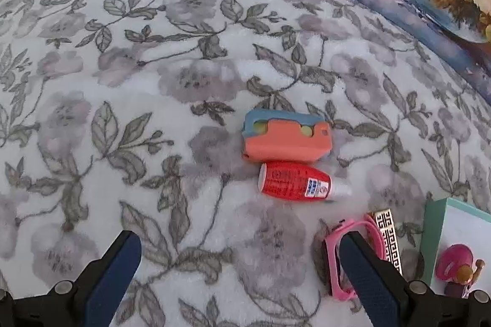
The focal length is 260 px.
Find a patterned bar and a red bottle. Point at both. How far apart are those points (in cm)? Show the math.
Patterned bar: pixel (389, 239), depth: about 18.1 cm
Red bottle: pixel (294, 187), depth: about 18.3 cm
Offset in the image plane: about 9.6 cm
Depth offset = 18.3 - 18.1 = 0.2 cm
Total distance = sqrt(offset in the image plane^2 + depth offset^2) = sqrt(9.6^2 + 0.2^2) = 9.6 cm
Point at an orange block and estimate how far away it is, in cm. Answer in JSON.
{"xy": [288, 141], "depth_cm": 19.1}
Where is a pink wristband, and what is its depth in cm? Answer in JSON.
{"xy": [332, 265], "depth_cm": 17.1}
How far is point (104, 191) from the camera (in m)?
0.184
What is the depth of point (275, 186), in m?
0.182
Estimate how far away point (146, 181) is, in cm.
19.1
